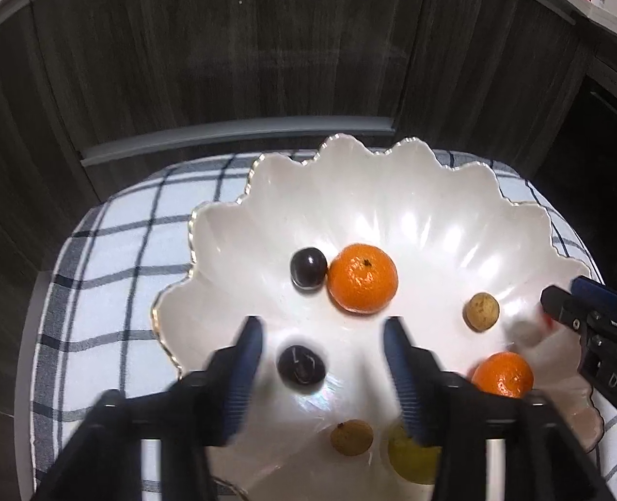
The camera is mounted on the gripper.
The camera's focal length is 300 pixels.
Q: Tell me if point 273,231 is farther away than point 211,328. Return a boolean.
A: true
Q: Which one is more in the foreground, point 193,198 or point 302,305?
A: Of point 193,198 and point 302,305, nearest the camera position is point 302,305.
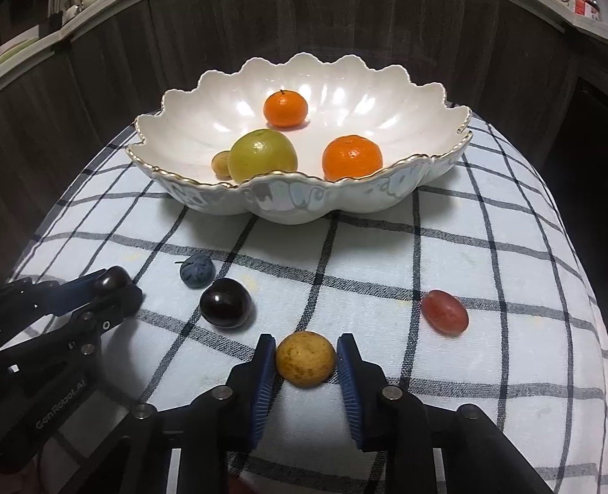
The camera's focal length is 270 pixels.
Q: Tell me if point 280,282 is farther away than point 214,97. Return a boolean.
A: false
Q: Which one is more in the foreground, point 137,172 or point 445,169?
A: Of point 137,172 and point 445,169, nearest the camera position is point 445,169.
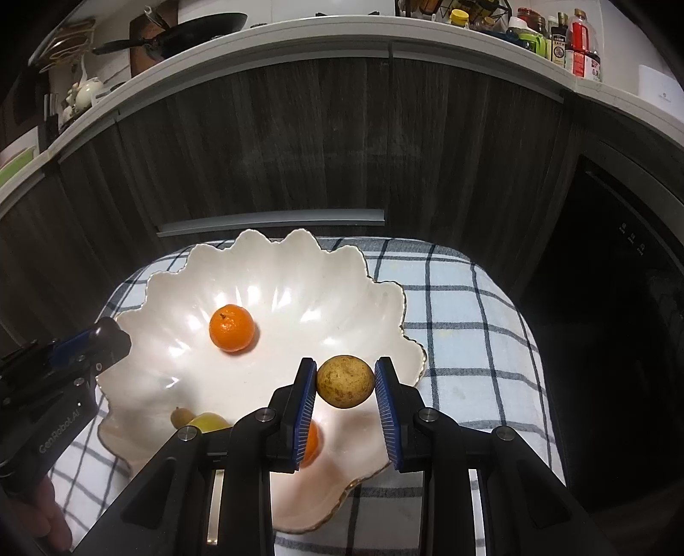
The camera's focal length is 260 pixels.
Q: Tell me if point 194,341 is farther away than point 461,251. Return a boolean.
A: false
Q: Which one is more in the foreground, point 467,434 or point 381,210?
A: Of point 467,434 and point 381,210, nearest the camera position is point 467,434.
